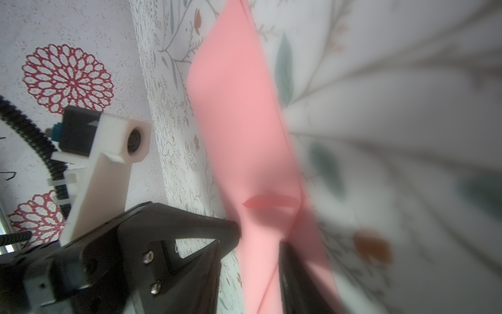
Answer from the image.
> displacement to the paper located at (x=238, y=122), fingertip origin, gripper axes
The fingertips need to go 0.005m left, 0.054m up and 0.045m forward.
